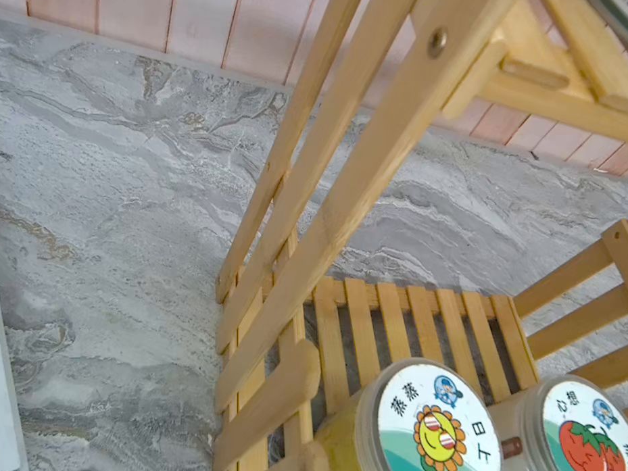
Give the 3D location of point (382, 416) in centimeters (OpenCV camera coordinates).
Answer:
(3.5, 8.7, 23.4)

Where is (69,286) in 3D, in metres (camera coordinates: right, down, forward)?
(-0.172, 0.033, 0.316)

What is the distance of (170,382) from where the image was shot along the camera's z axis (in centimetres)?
30.8

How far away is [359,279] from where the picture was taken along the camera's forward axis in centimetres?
38.6

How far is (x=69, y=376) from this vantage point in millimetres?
287

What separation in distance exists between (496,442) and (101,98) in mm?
403

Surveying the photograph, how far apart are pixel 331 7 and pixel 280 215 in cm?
8.4

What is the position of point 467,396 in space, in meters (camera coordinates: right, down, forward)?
(0.087, 0.086, 0.260)

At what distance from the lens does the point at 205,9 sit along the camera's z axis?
476mm

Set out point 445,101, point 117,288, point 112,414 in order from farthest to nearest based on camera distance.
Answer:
point 117,288
point 112,414
point 445,101

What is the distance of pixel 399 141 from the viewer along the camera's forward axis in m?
0.12

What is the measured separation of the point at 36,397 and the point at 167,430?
81 mm

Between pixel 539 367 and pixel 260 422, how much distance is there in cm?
32.7

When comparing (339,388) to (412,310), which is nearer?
(339,388)

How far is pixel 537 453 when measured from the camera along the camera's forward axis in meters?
0.27

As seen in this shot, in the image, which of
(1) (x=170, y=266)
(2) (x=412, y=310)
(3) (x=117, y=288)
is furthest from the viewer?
(2) (x=412, y=310)

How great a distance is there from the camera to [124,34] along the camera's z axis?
1.591 feet

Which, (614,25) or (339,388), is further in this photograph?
(339,388)

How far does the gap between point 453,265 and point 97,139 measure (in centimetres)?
35.2

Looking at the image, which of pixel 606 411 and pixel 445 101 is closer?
pixel 445 101

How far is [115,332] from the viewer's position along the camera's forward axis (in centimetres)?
31.1

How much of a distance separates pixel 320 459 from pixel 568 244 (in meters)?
0.51

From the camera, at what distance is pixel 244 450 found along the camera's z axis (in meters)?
0.23
